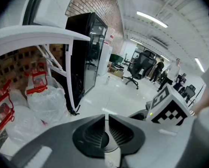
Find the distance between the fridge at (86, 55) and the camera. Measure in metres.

approx. 0.541 metres

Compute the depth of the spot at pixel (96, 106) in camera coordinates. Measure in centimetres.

approx. 78.0 centimetres

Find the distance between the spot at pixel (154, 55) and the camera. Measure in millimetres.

approx. 1012 millimetres

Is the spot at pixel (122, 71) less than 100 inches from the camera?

yes

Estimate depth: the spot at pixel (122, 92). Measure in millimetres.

approx. 1235 millimetres

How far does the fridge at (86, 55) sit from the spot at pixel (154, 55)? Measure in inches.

approx. 58.7 inches

